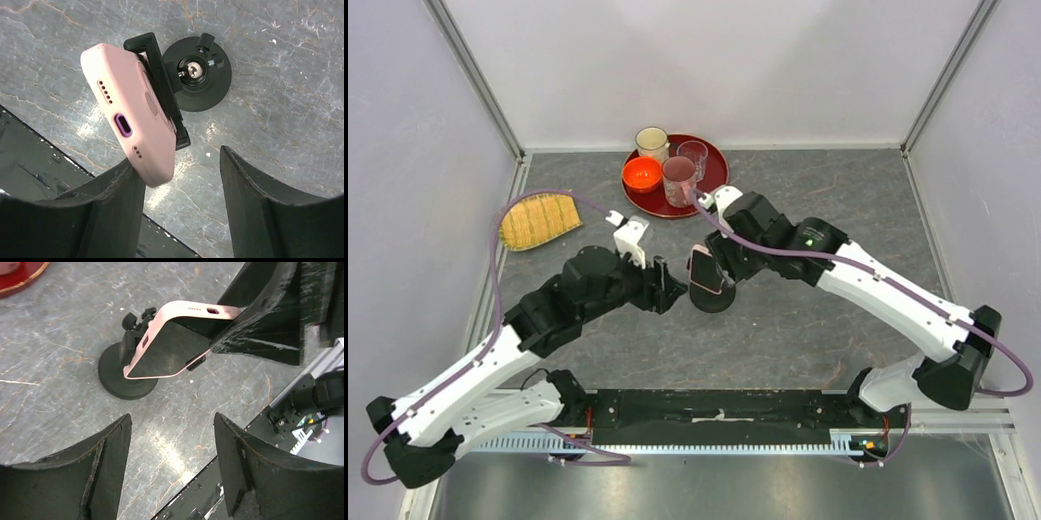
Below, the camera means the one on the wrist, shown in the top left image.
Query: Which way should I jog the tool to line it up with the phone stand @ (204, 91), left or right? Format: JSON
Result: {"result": "right"}
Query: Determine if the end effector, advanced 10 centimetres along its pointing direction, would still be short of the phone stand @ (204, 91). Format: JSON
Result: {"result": true}
